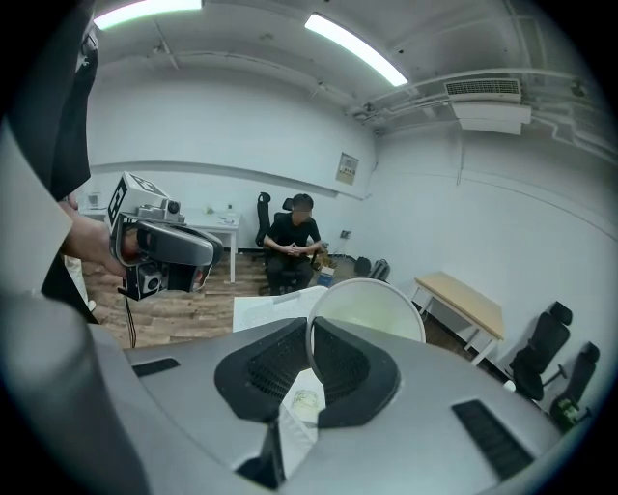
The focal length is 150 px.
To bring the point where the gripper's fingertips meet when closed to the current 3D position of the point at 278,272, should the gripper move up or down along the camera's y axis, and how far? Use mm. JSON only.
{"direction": "down", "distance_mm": 189}

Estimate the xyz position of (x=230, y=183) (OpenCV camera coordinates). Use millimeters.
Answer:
(-1309, -1065, 2125)

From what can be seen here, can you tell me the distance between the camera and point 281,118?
193.1 centimetres

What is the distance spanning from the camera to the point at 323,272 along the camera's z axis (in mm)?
2147

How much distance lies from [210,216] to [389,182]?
10.468 feet

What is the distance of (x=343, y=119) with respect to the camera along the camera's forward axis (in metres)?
2.26

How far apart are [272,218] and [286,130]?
1.55 meters

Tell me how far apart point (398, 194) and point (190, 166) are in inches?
142.79

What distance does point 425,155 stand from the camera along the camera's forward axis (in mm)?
1883

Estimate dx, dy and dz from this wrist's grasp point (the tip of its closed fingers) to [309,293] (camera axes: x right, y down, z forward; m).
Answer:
(0.006, 0.075, 0.296)

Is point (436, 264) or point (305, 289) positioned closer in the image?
point (305, 289)

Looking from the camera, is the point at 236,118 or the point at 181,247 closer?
the point at 181,247

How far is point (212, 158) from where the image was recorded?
71.78 inches

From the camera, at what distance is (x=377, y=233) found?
112.64 inches

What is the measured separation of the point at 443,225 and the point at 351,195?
1851 millimetres

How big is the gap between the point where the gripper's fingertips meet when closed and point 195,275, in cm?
15.3

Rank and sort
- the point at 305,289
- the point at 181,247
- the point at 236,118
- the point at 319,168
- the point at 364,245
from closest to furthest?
the point at 181,247
the point at 305,289
the point at 236,118
the point at 319,168
the point at 364,245

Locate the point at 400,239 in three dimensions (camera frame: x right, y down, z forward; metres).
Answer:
(1.631, -0.158, 2.406)

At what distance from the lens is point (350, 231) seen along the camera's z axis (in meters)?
3.36

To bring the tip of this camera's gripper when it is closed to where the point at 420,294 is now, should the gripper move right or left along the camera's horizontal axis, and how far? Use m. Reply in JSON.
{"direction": "right", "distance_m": 1.806}

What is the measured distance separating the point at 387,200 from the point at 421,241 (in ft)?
3.43

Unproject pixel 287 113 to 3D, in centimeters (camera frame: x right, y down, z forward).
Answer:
(-37.8, -223.7, 192.2)

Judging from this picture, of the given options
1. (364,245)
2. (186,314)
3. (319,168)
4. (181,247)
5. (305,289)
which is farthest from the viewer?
(364,245)

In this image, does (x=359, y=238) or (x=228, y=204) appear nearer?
(x=228, y=204)

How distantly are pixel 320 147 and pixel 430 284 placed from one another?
268.0 centimetres

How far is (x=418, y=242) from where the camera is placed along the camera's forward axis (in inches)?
82.88

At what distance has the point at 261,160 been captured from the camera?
6.942 ft
